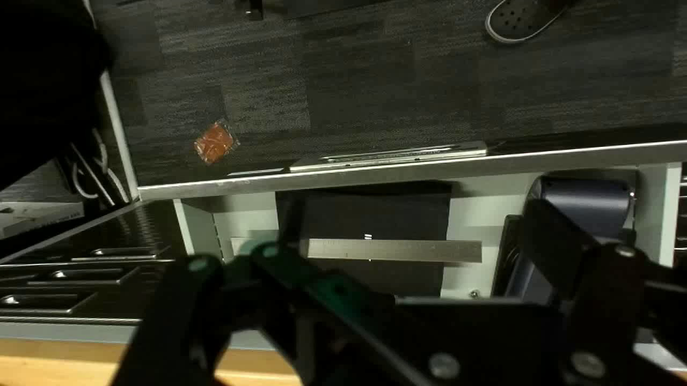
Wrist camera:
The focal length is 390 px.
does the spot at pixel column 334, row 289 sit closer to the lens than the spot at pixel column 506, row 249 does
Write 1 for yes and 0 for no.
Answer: 1
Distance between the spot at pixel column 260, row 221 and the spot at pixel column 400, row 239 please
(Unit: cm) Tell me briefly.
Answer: Around 19.2 cm, point to point.
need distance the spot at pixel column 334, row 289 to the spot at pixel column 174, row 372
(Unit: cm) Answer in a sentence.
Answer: That's roughly 3.5 cm.
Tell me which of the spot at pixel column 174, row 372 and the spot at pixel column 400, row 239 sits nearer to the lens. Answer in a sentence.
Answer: The spot at pixel column 174, row 372 sits closer.
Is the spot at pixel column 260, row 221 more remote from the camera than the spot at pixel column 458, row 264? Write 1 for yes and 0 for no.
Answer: 1
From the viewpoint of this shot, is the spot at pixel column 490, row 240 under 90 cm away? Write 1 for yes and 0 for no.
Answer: 1
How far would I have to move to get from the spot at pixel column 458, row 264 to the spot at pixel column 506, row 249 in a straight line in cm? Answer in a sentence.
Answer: They're about 5.5 cm apart.
